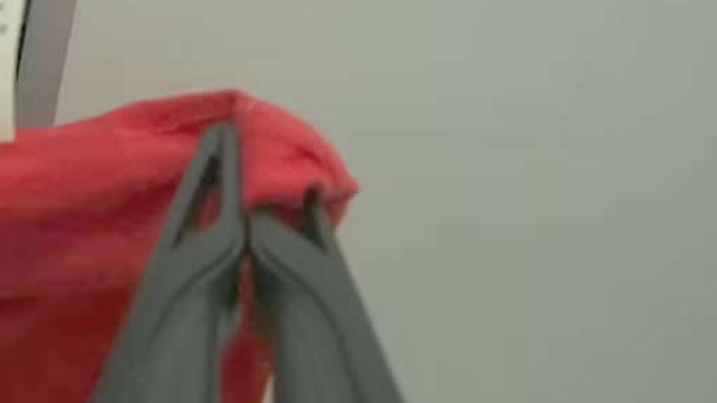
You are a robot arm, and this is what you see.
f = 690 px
The estimated depth of the surface at (x=425, y=378) from the camera is 57.8 cm.
The surface at (x=302, y=42) appears at a camera distance of 48.8 cm.
Looking through the camera, the surface at (x=592, y=66) is about 53.1 cm away.
